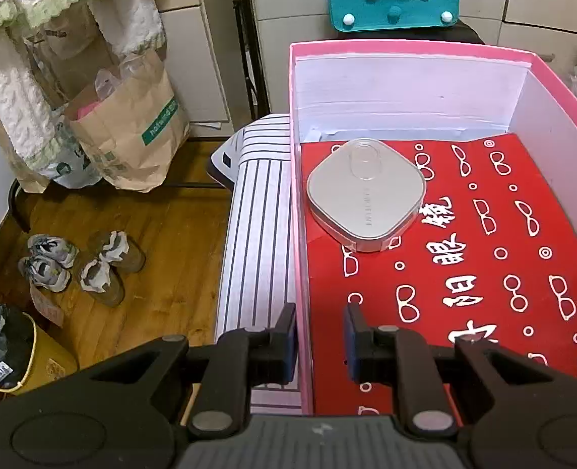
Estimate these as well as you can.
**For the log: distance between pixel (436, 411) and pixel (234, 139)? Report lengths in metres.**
Somewhere around 0.394 m.

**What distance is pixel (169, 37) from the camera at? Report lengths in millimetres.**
Somewhere near 1019 mm.

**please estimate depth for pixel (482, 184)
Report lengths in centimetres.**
That's 26.8 cm.

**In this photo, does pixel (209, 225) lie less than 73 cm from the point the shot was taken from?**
Nope.

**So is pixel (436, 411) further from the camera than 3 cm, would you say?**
Yep.

